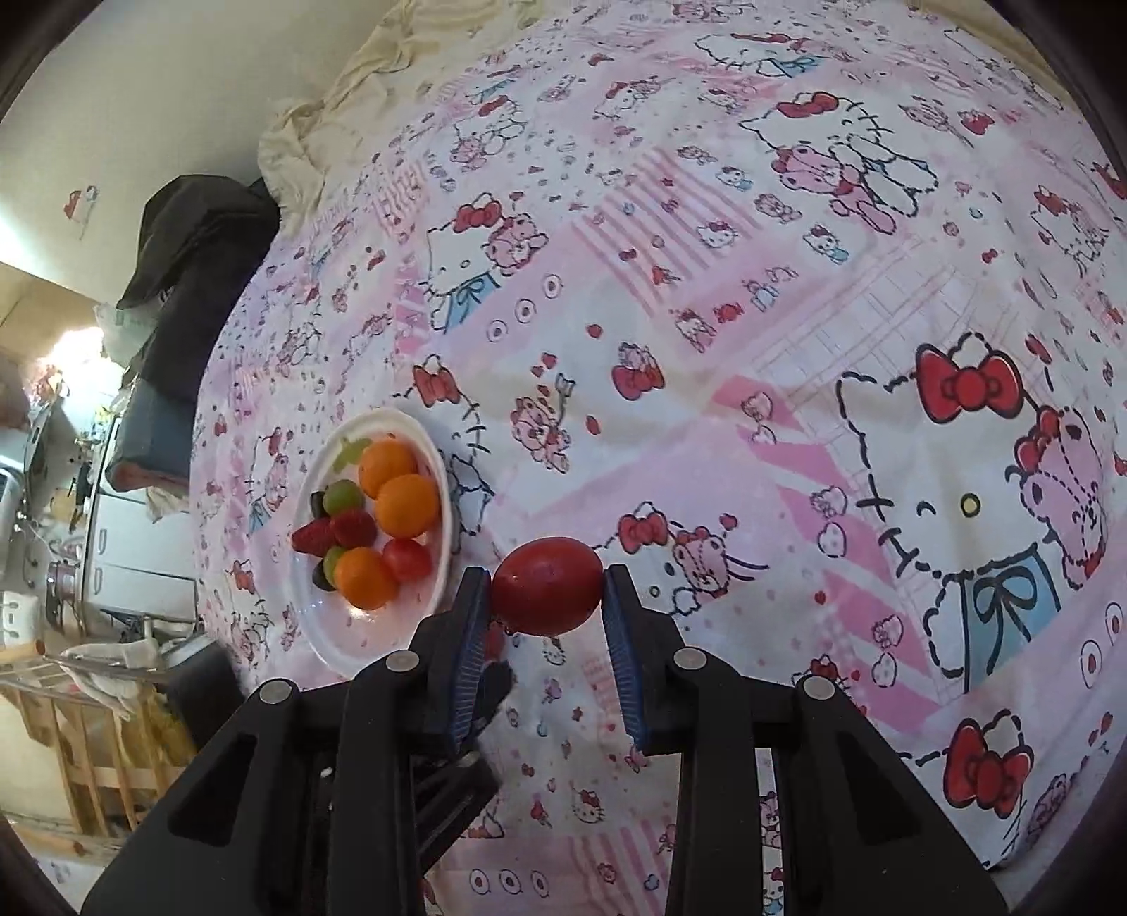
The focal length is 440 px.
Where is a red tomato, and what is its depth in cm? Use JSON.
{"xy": [549, 583], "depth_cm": 11.7}
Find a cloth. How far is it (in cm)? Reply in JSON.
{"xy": [730, 319], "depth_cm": 17.8}
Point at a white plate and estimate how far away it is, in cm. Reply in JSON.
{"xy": [350, 638], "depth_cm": 29.1}
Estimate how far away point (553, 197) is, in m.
0.266
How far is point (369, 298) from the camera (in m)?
0.390
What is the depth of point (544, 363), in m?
0.235
